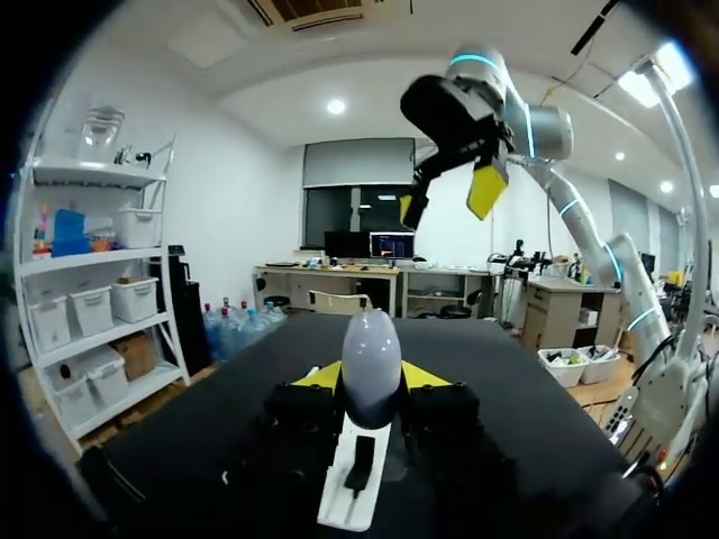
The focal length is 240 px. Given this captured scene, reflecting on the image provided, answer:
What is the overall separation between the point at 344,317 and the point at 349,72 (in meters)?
2.00

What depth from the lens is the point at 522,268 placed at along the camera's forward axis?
1.81 m

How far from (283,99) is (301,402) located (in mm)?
2644

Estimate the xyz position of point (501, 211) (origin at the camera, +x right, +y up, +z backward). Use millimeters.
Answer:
(1652, 789, -2580)

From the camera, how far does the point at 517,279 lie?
1.90 metres

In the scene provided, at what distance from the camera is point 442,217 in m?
2.80

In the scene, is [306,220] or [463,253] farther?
[306,220]

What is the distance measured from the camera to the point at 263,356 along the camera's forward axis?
1.478 feet

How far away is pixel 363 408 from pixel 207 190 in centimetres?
242.5

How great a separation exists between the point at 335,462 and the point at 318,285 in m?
2.72

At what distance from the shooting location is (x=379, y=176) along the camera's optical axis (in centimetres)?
295.4

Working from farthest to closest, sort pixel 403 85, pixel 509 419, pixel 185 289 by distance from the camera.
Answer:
1. pixel 403 85
2. pixel 185 289
3. pixel 509 419

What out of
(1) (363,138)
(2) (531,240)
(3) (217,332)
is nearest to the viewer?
(3) (217,332)

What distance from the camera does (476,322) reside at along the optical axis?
0.71 m

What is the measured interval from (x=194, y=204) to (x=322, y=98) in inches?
63.29

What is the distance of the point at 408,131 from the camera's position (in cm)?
259.5

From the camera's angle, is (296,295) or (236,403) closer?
(236,403)

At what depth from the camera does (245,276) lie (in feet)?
7.84

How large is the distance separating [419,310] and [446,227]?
1079 mm

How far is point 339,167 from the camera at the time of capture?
3041 millimetres

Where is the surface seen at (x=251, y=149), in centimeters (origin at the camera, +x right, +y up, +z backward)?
(-142.2, 148.5, -228.0)

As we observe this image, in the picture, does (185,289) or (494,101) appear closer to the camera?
(494,101)

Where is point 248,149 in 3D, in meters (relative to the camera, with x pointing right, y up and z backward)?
(-1.434, 1.470, -2.246)
